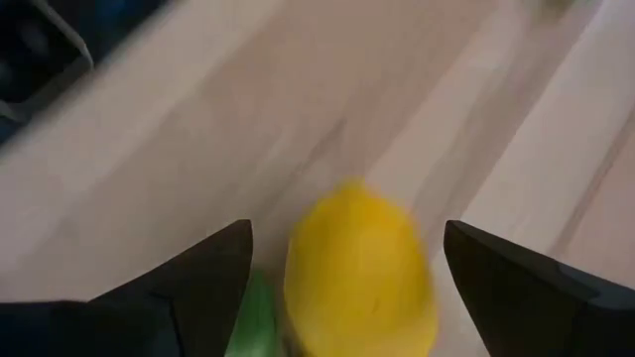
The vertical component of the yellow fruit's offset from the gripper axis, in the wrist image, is 0.6cm down.
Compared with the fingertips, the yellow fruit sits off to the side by 0.1cm to the right.
